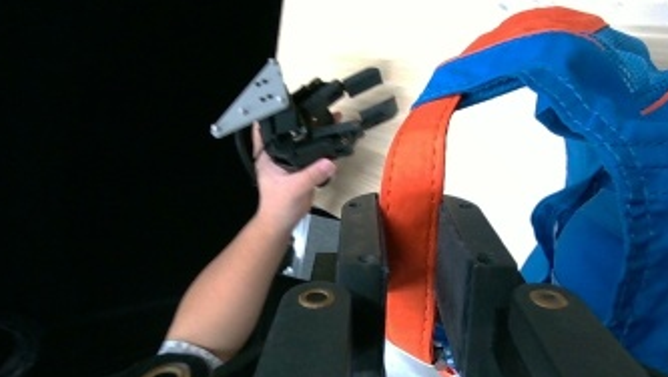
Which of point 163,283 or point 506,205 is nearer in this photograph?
point 506,205

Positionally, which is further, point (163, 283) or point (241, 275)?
point (163, 283)

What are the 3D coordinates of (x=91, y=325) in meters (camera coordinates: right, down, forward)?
(-0.669, 0.382, 1.246)

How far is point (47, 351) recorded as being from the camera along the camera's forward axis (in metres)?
1.198

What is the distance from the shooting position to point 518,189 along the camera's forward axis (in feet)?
1.210

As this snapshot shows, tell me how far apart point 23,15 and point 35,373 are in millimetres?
879

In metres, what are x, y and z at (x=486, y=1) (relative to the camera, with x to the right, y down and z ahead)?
(0.136, -0.167, 0.383)

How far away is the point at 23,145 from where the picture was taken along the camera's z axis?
103.5cm

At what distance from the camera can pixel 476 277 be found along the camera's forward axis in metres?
0.073

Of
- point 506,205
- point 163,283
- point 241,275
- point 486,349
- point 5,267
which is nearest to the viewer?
point 486,349

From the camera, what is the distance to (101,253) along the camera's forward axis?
3.961 ft

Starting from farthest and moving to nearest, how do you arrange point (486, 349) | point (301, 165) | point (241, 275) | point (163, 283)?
point (163, 283) > point (241, 275) > point (301, 165) > point (486, 349)

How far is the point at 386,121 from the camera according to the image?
479 mm

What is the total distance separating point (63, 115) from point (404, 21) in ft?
3.023

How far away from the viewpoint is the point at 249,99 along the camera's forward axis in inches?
15.75

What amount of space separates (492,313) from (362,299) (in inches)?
0.91

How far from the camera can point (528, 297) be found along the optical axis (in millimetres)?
68

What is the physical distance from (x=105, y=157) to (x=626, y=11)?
1148mm

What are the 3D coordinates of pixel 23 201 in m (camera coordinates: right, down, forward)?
(-0.722, 0.032, 1.071)

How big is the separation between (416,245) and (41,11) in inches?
45.14

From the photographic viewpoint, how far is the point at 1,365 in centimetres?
110.0

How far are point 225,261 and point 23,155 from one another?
0.780m
